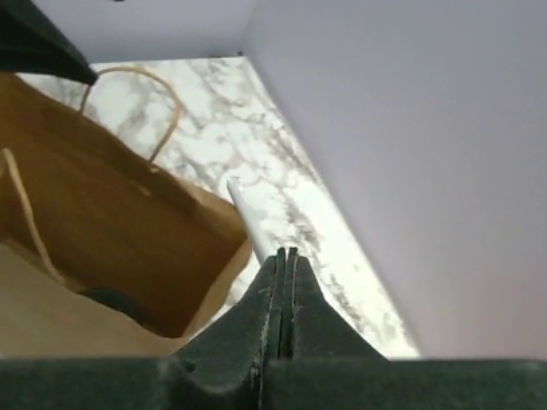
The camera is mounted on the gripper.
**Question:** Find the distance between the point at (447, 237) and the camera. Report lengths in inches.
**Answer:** 28.4

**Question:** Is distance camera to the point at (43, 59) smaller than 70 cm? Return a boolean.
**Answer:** true

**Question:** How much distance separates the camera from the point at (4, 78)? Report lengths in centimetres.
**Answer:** 43.7

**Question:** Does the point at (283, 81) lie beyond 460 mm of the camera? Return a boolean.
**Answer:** true

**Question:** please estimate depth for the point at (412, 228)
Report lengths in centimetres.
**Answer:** 77.6

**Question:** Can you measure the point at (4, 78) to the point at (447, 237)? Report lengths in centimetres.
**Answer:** 56.0

